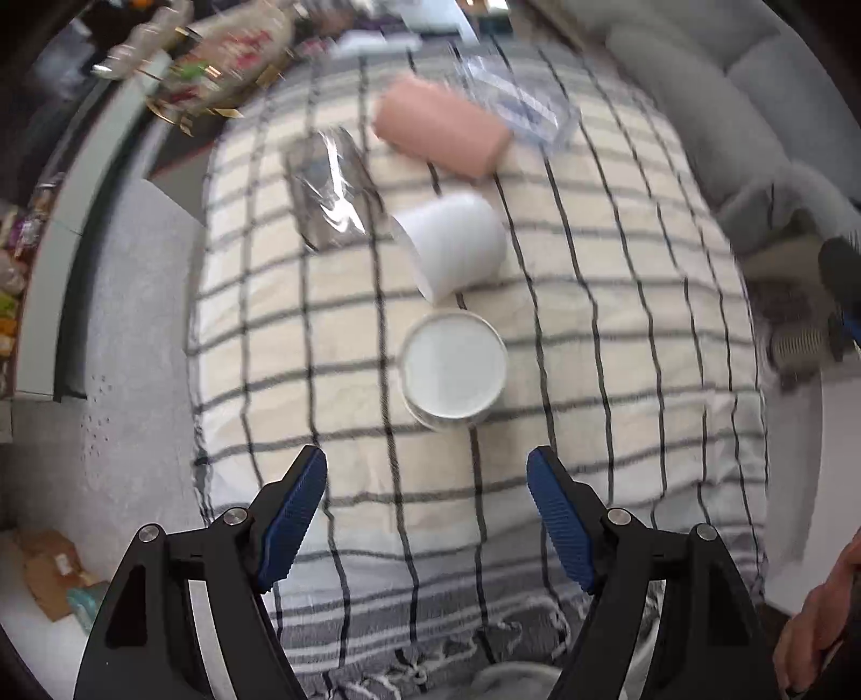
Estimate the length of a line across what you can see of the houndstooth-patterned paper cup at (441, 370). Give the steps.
Real span ≈ 5.1 cm
Edge pixels: (401, 378), (508, 358)
Span in pixels = √((508 − 401)² + (378 − 358)²) = 109 px
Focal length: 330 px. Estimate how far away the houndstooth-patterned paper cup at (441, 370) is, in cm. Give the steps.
Depth = focal length × real span / span in pixels = 330 × 5.1 / 109 = 15.4 cm
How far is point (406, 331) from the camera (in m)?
0.250
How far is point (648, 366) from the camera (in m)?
0.239
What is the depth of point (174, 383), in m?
0.766
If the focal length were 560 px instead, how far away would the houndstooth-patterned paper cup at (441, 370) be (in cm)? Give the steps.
Depth = focal length × real span / span in pixels = 560 × 5.1 / 109 = 26.2 cm
